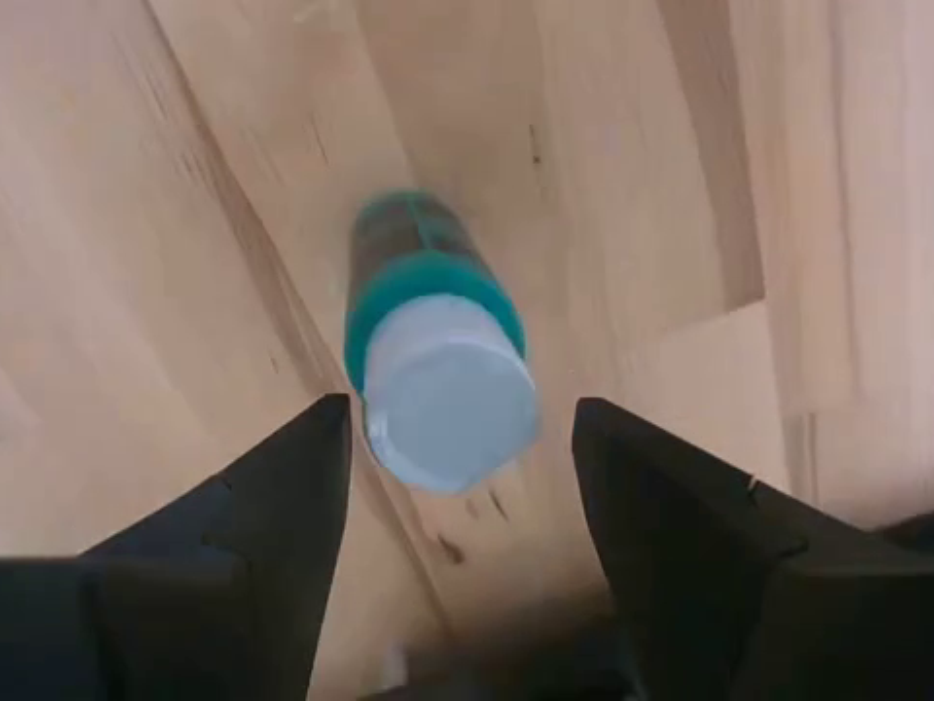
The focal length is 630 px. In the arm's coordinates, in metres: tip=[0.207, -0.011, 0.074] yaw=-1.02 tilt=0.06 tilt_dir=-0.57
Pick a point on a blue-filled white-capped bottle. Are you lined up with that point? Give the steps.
Blue-filled white-capped bottle: pixel (432, 324)
Spot straight below the gripper: (473, 461)
Error right in the image ≈ -0.008 m
Error up in the image ≈ 0.025 m
Image right, in the arm's axes = (cos(yaw), sin(yaw)) = (cos(-1.02), sin(-1.02)) = (0.523, -0.852)
Image up, in the arm's axes = (-sin(yaw), cos(yaw)) = (0.852, 0.523)
Move = error right · image right + error up · image up = -0.008 · (0.523, -0.852) + 0.025 · (0.852, 0.523) = (0.017, 0.020) m
New position = tip + move = (0.207, -0.011) + (0.017, 0.020) = (0.224, 0.009) m
Length of the move = √(0.017² + 0.020²) = 0.026 m
Lined up (within 0.02 m)? 0.026 ≥ 0.02, so no
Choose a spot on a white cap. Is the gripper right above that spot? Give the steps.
White cap: pixel (446, 388)
Spot straight below the gripper: (473, 461)
Error right in the image ≈ -0.007 m
Error up in the image ≈ 0.018 m
Image right, in the arm's axes = (cos(yaw), sin(yaw)) = (cos(-1.02), sin(-1.02)) = (0.523, -0.852)
Image up, in the arm's axes = (-sin(yaw), cos(yaw)) = (0.852, 0.523)
Move = error right · image right + error up · image up = -0.007 · (0.523, -0.852) + 0.018 · (0.852, 0.523) = (0.012, 0.015) m
New position = tip + move = (0.207, -0.011) + (0.012, 0.015) = (0.219, 0.004) m
Length of the move = √(0.012² + 0.015²) = 0.019 m
Lined up (within 0.02 m)? 0.019 < 0.02, so yes
